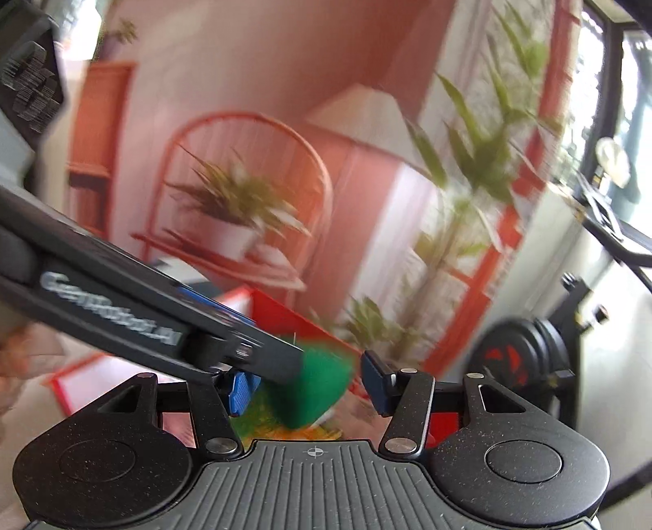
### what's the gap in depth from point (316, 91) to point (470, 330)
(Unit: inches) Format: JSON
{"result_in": 9.1}

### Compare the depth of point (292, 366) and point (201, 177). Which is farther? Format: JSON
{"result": "point (201, 177)"}

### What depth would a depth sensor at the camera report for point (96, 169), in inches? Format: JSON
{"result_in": 23.9}

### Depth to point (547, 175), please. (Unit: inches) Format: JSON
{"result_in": 22.3}

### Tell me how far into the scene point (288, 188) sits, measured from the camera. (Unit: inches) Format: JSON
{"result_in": 25.3}

